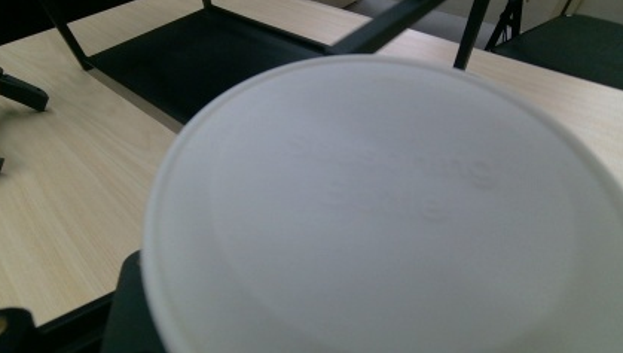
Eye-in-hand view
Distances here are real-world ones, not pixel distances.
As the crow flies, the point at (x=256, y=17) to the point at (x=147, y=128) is 27cm.
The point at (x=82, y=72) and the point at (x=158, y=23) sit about 15cm from each other.
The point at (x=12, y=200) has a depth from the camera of 23cm.
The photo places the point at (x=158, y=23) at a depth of 46cm.
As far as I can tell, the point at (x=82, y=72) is 36cm from the camera.
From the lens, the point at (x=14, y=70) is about 37cm away.
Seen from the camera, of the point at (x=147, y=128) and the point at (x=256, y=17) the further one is the point at (x=256, y=17).
